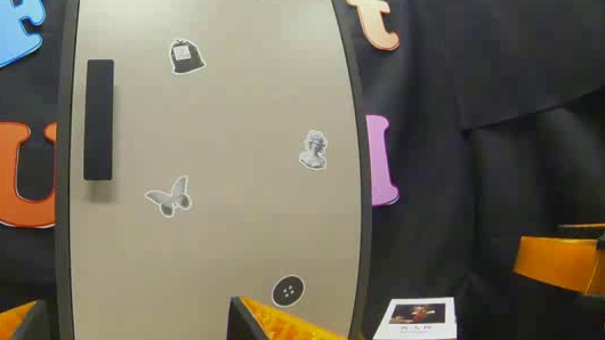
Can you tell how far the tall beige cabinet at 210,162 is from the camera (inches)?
15in
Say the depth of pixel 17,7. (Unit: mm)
666mm
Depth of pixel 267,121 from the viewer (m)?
0.41m
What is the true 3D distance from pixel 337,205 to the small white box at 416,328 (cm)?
39cm
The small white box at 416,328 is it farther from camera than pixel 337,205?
Yes
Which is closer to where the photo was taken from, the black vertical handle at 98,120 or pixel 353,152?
The black vertical handle at 98,120
